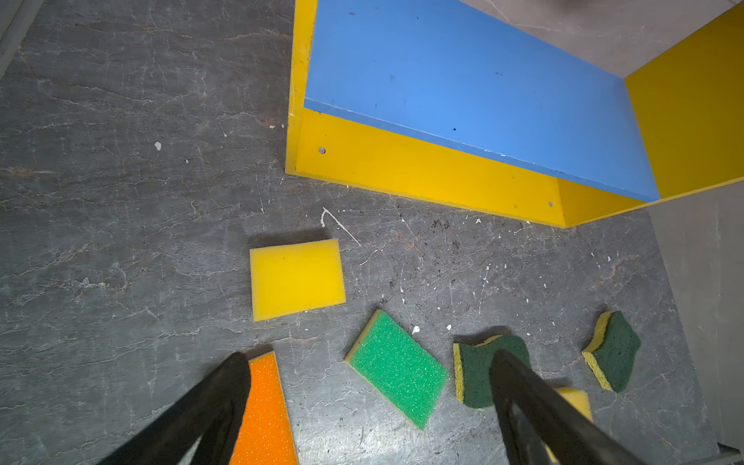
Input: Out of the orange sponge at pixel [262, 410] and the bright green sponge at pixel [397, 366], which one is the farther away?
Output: bright green sponge
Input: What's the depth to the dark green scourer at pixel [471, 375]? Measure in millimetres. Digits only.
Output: 329
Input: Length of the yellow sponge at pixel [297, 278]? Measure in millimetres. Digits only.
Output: 97
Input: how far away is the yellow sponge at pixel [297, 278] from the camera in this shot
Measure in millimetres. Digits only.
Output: 287
